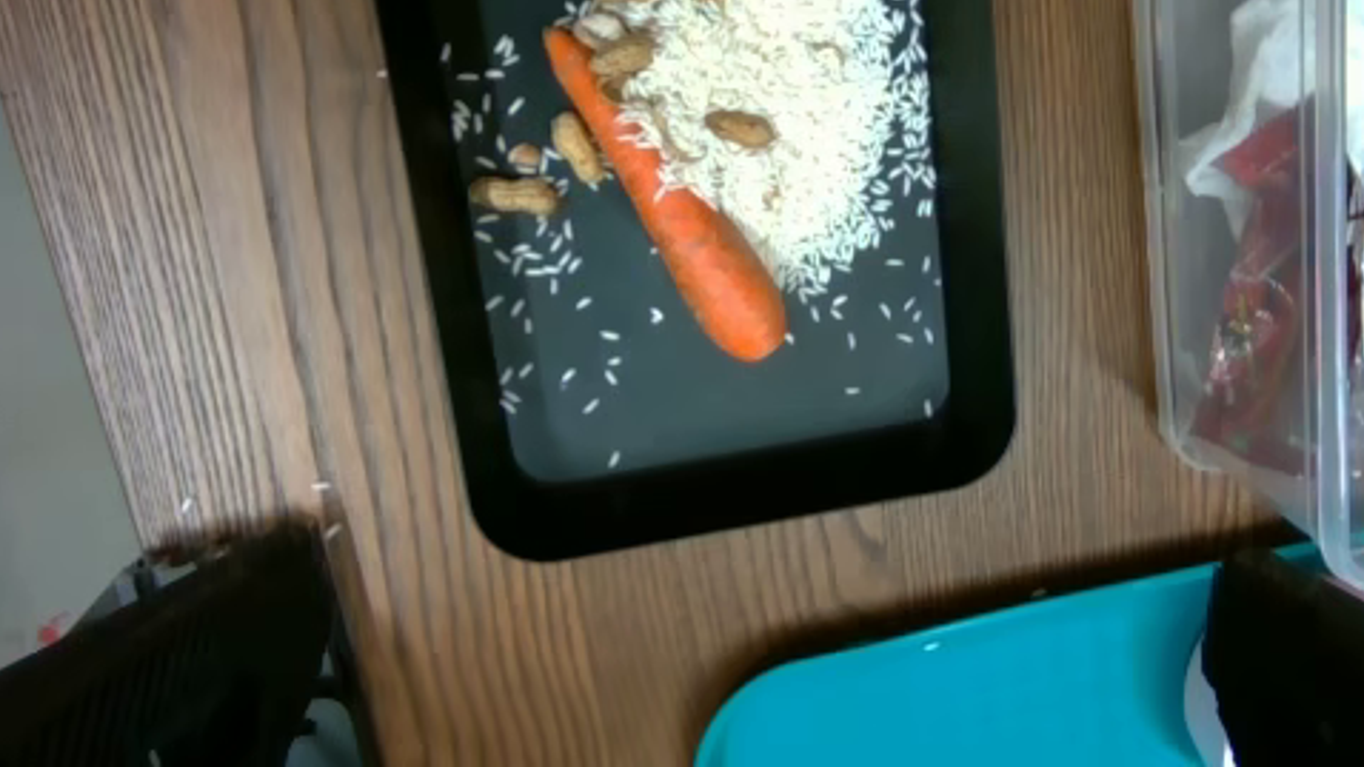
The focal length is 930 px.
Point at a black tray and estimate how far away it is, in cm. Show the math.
Pixel: (871, 414)
Opposite edges: (406, 153), (998, 111)
Size in pixels = √((998 - 406)² + (153 - 111)²) = 593 px
Actual size ≈ 20.6 cm
Distance = focal length × actual size / size in pixels = 930 × 20.6 / 593 = 32.3 cm
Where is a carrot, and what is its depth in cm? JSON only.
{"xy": [726, 286], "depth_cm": 31.1}
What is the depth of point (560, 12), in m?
0.305
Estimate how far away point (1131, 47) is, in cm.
34.5
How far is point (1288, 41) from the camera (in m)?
0.300
